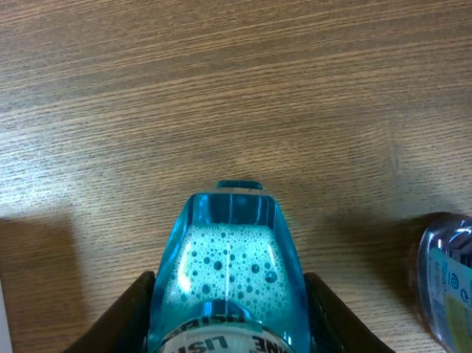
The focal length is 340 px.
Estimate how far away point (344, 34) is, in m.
0.205
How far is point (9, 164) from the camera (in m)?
0.215
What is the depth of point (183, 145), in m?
0.209
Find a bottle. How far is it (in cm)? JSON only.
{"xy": [229, 299], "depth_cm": 7.1}
